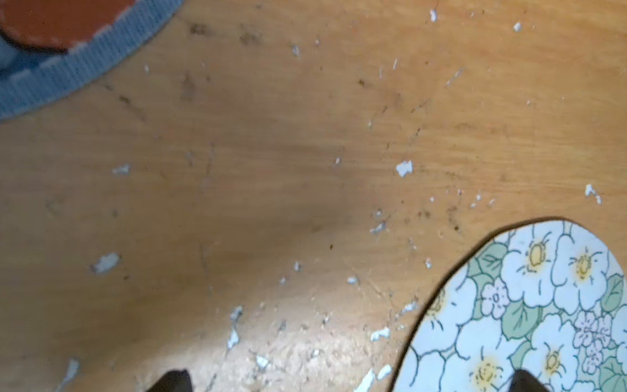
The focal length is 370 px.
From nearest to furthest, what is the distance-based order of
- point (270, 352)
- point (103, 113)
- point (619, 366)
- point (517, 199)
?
point (103, 113) < point (270, 352) < point (517, 199) < point (619, 366)

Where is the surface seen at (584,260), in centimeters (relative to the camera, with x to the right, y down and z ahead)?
(14.6, 3.2, 19.2)

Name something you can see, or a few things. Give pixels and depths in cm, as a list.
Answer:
- wooden tabletop (312, 132): 12.6 cm
- white floral coaster (512, 349): 17.9 cm

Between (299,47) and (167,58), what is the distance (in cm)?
4.1

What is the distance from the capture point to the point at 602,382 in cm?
21.1

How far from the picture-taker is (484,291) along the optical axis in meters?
0.166

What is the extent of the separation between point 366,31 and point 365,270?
3.26 inches

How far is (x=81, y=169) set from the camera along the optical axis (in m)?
0.103

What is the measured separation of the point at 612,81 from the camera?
18.5 centimetres

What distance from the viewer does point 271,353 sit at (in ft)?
0.430

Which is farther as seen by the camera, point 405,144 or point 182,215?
point 405,144

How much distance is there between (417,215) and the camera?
147 mm

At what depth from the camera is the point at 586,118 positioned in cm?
18.0

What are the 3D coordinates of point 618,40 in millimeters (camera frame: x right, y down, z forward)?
(161, -77, 182)

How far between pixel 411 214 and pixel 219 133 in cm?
7.9

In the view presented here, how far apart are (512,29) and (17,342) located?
20.2 cm

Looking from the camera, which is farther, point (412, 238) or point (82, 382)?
point (412, 238)

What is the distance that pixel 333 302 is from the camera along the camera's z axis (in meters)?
0.138
